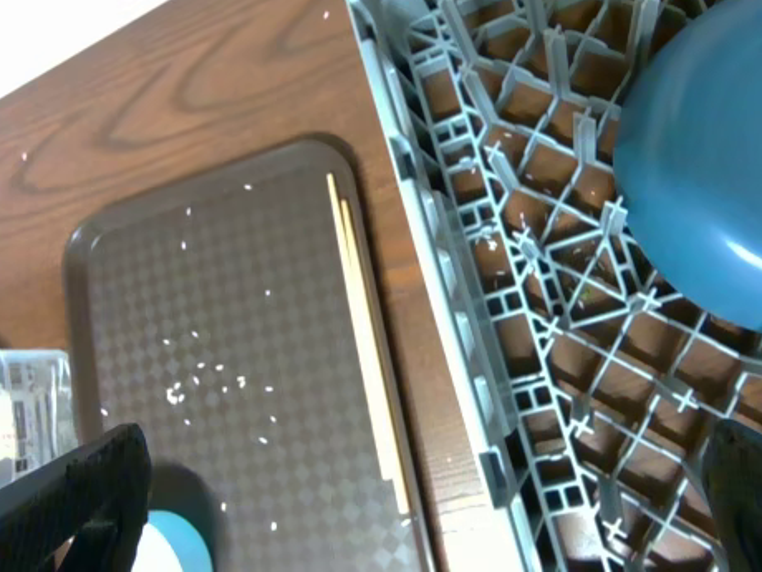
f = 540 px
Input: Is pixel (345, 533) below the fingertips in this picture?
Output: yes
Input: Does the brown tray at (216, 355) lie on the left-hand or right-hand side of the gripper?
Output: left
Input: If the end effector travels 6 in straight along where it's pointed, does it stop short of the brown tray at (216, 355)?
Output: yes
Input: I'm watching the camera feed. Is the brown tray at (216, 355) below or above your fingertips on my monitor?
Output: above
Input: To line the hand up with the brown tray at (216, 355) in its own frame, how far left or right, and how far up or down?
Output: left by 7.2 in / down by 7.1 in
